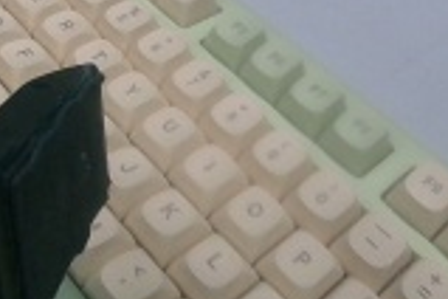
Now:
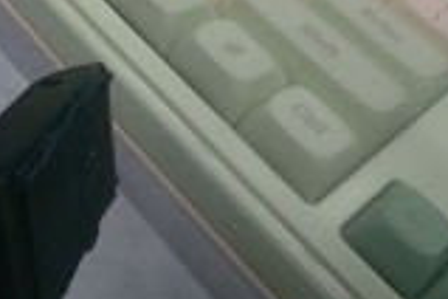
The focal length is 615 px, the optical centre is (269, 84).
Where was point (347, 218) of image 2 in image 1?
out of view
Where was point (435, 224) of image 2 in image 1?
out of view
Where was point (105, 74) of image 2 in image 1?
on the gripper
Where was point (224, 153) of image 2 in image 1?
out of view
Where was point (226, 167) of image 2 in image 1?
out of view
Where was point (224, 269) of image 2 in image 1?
out of view
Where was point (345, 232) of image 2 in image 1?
out of view
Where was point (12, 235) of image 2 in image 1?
on the gripper
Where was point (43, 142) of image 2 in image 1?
on the gripper
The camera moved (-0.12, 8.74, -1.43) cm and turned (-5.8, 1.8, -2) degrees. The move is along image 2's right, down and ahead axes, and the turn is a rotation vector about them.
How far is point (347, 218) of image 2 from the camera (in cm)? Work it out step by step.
In image 1: out of view, so can't triangulate
Depth by eye ≈ 12.3 cm
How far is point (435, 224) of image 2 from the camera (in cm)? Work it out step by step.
In image 1: out of view, so can't triangulate
Depth by eye ≈ 11.9 cm
